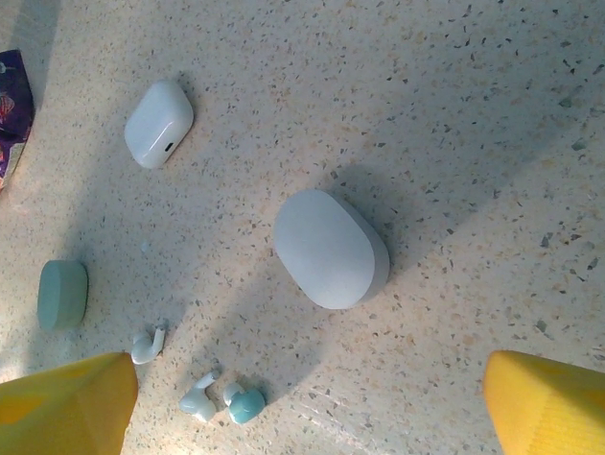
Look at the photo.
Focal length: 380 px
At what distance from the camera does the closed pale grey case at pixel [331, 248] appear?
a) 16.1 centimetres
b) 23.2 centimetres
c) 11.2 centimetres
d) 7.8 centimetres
a
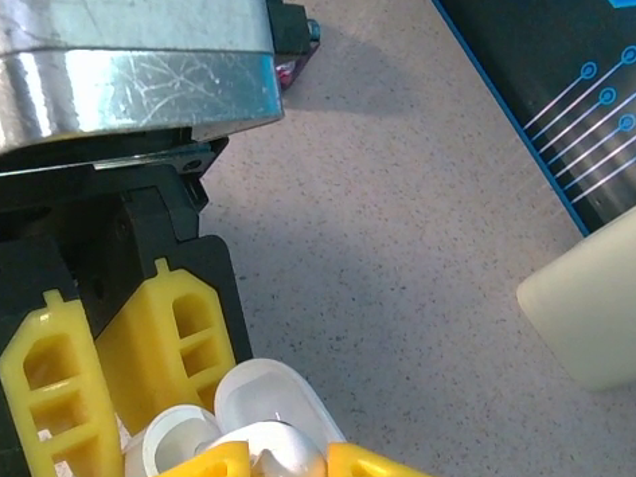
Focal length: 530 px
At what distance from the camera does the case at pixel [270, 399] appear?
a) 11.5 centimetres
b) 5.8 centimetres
a
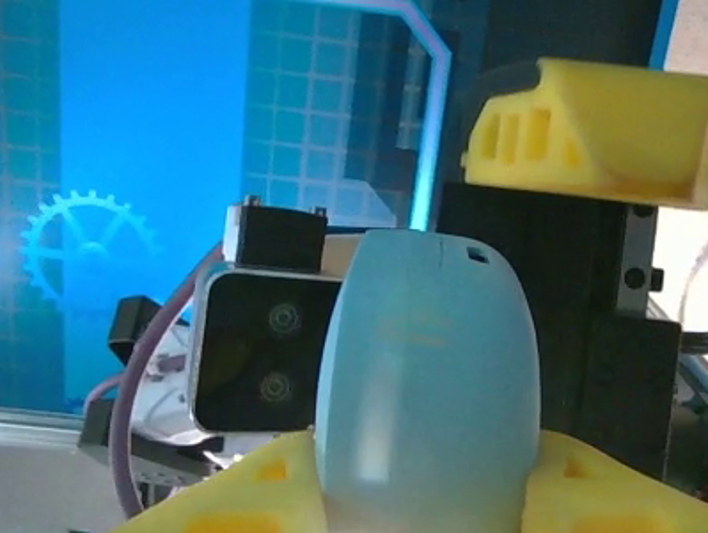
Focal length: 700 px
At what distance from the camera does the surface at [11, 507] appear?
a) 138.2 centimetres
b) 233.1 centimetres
b
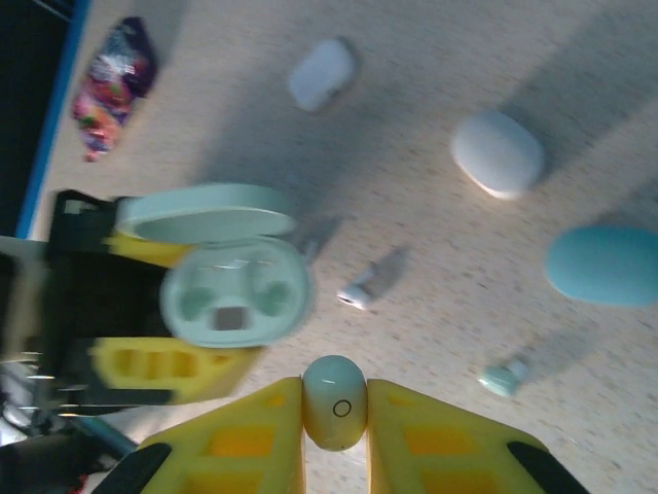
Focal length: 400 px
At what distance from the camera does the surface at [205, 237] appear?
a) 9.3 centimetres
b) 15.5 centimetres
b
